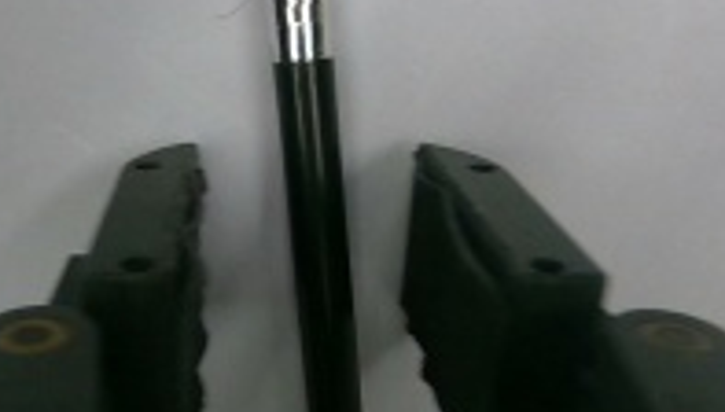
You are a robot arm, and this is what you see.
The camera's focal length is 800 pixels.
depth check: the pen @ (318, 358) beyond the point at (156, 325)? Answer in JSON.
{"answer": true}
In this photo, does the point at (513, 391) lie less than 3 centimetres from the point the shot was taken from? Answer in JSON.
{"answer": false}
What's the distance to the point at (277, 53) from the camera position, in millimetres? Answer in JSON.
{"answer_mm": 101}
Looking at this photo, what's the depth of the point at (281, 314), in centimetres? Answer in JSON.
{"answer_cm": 10.7}
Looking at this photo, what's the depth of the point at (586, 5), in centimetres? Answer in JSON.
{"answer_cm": 10.6}
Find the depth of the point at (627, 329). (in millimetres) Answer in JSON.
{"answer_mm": 76}
